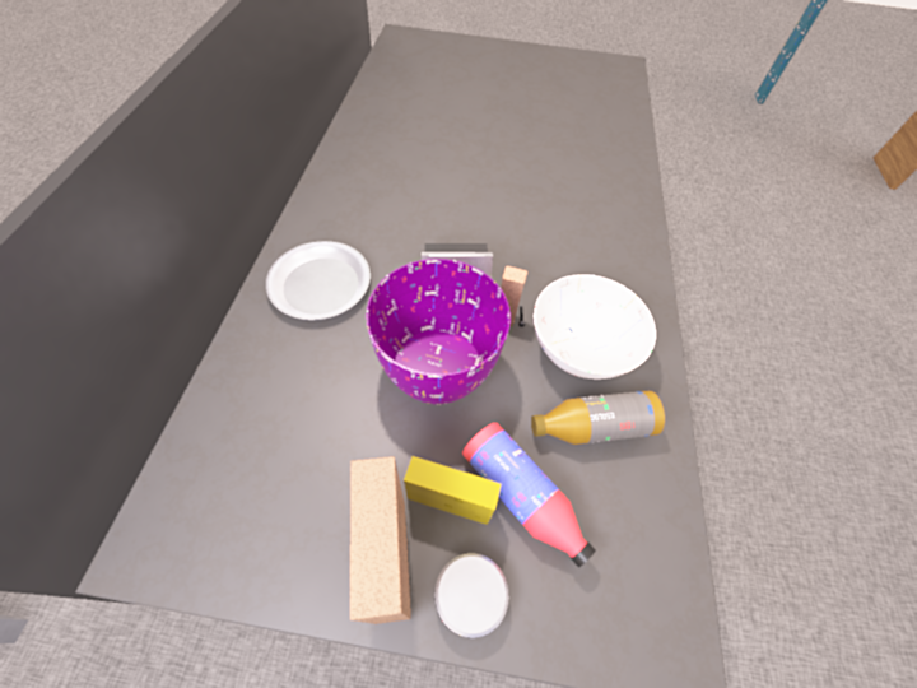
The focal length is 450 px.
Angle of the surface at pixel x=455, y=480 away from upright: 90 deg
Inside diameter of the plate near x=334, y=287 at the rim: 6 inches
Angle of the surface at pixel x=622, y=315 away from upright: 29 deg
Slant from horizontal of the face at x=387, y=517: 0 deg
